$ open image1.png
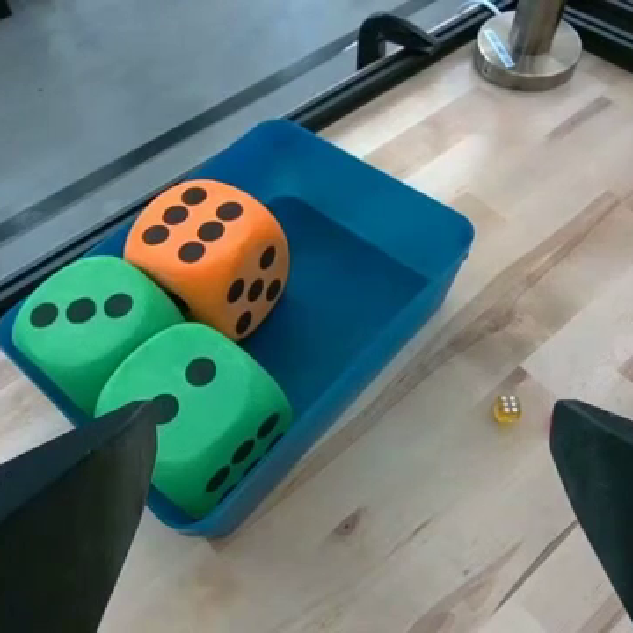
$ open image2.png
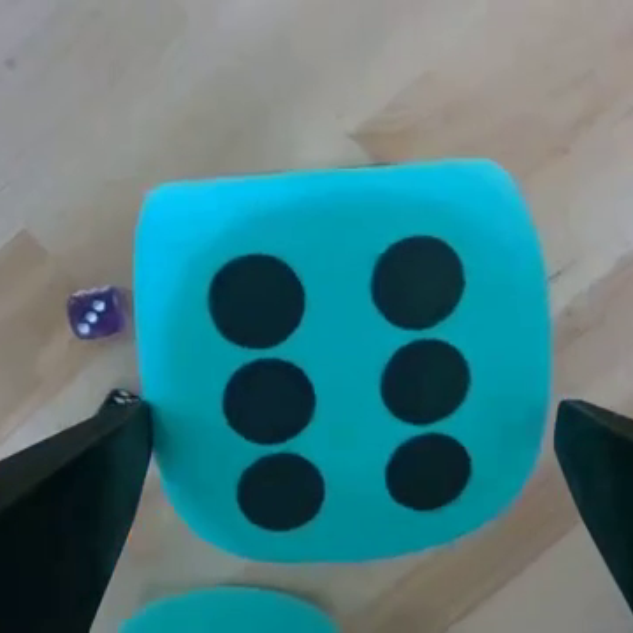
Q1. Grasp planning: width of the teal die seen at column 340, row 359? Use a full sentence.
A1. The real width of the teal die seen at column 340, row 359 is roughly 7.9 centimetres.

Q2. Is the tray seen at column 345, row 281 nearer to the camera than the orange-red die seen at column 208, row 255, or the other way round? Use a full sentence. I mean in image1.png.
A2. Comparing the orange-red die seen at column 208, row 255 and the tray seen at column 345, row 281, the smaller distance from the camera belongs to the orange-red die.

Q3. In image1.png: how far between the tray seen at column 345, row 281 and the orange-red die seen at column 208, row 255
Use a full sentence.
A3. The tray seen at column 345, row 281 and the orange-red die seen at column 208, row 255 are 12.3 centimetres apart.

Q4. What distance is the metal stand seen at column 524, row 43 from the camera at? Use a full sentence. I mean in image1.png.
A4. The image puts the metal stand seen at column 524, row 43 at a depth of 52.5 centimetres.

